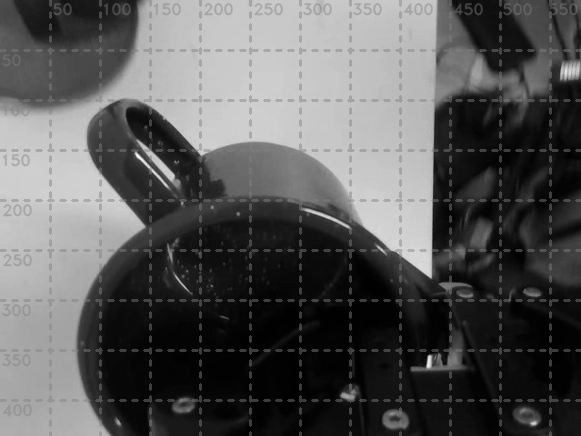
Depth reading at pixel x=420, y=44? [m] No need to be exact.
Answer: 0.46
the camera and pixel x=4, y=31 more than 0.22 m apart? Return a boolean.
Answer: true
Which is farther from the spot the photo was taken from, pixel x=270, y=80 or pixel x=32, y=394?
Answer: pixel x=270, y=80
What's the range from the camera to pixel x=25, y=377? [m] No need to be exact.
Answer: 0.37
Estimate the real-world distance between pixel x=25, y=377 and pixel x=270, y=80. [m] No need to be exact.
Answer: 0.28
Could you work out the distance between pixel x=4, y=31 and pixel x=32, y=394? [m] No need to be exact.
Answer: 0.26
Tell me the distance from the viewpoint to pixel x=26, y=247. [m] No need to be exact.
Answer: 0.38
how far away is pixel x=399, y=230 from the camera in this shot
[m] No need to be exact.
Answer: 0.42
